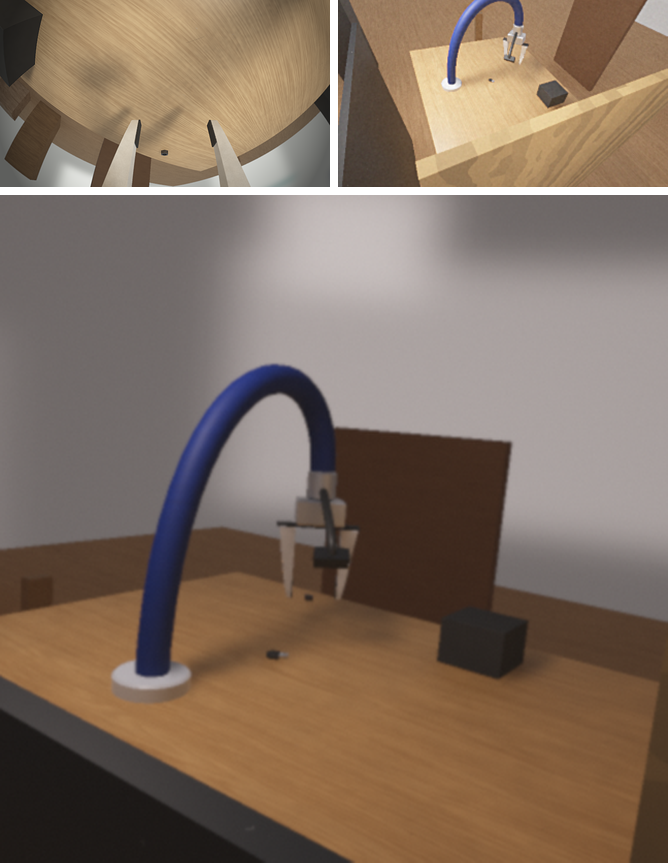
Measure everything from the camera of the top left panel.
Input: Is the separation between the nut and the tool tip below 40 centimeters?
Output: yes
